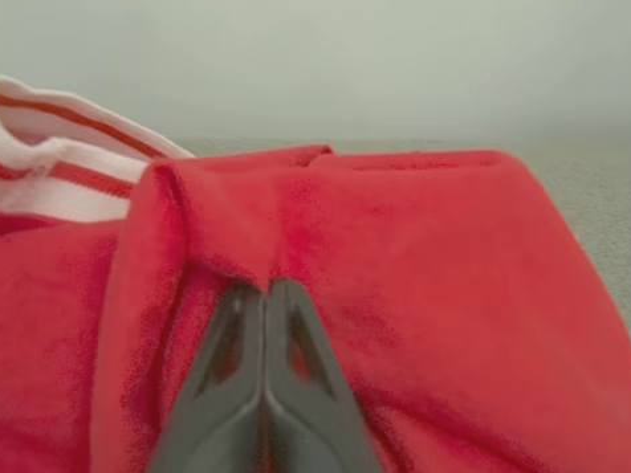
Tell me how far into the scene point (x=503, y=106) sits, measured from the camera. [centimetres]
55.2
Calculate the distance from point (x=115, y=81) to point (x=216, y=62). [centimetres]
6.9
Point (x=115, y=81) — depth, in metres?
0.436
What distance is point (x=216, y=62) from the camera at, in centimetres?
44.9
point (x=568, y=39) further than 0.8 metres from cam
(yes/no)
No.
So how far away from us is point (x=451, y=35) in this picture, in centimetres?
48.9
